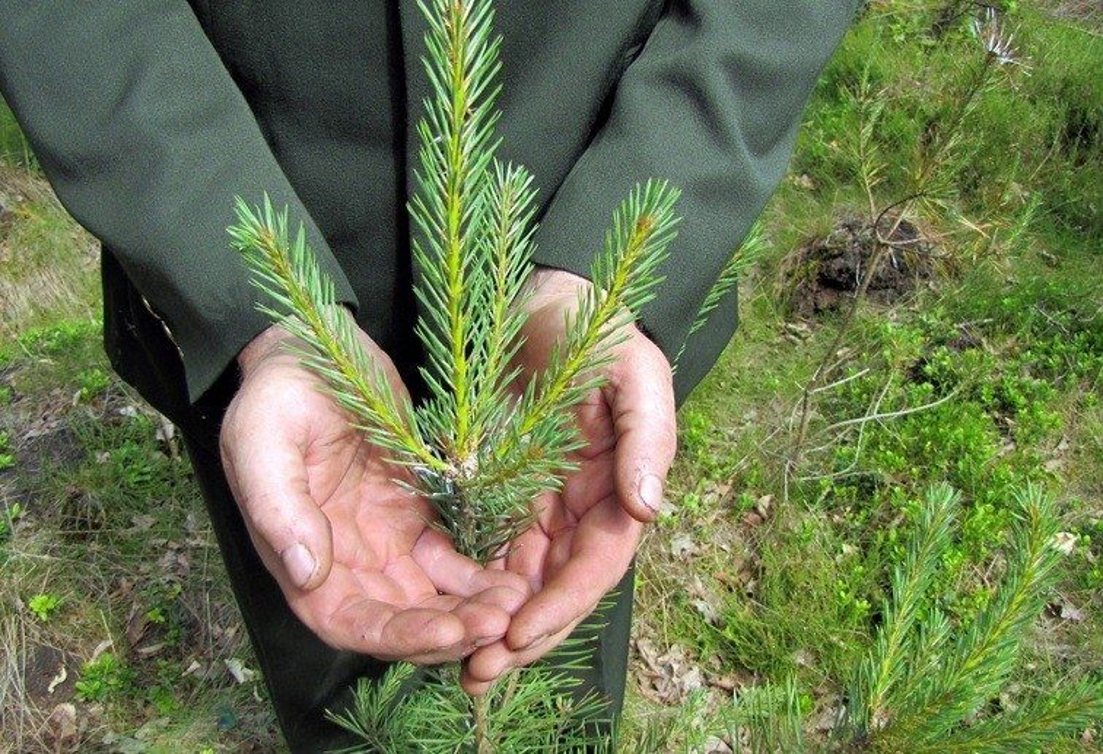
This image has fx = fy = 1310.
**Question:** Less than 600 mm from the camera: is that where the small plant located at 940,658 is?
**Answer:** nope

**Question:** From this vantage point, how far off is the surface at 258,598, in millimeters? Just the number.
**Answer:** 1447

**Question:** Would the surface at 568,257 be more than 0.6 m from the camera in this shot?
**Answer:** yep

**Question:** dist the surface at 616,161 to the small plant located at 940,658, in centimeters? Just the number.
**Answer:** 47.7

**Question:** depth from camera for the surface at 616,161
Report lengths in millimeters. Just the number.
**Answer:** 1113

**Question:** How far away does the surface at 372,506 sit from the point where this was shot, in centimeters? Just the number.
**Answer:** 107.1

